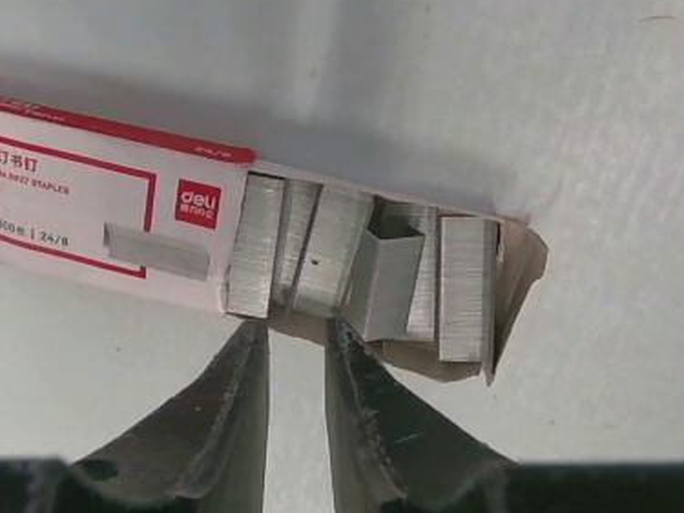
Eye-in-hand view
<question>Would lining up on the grey strip at x=132, y=245 mean heading right? Return a boolean.</question>
<answer>False</answer>
<question>What's the remaining forward stroke to the grey strip at x=132, y=245?</question>
<answer>0.027 m forward.</answer>
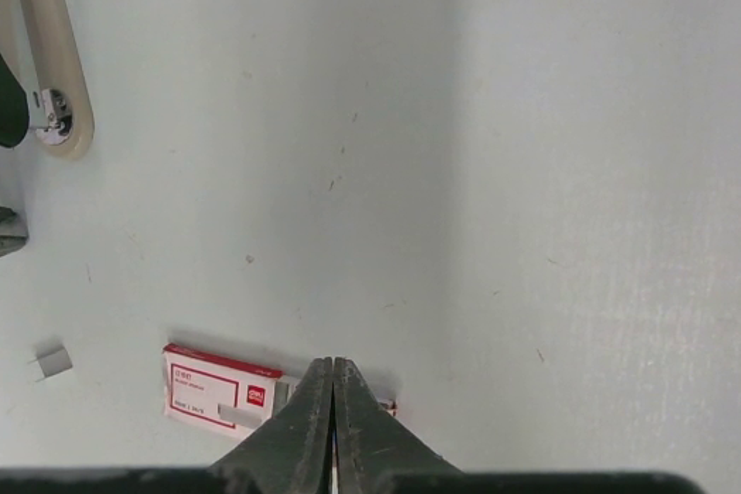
<question>Would lining up on the stapler at x=12, y=82 mean heading right? Return a boolean.</question>
<answer>False</answer>
<question>What's the remaining forward stroke to the stapler at x=12, y=82?</question>
<answer>0.157 m forward.</answer>
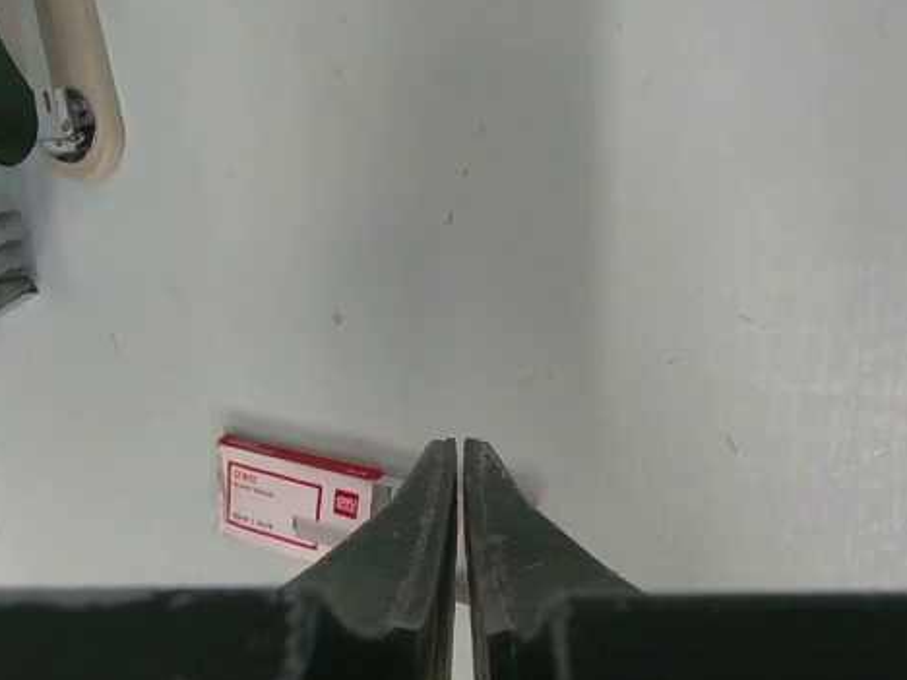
<question>Would lining up on the stapler at x=4, y=33 mean heading right? Return a boolean.</question>
<answer>False</answer>
<question>What's the remaining forward stroke to the stapler at x=4, y=33?</question>
<answer>0.166 m forward.</answer>
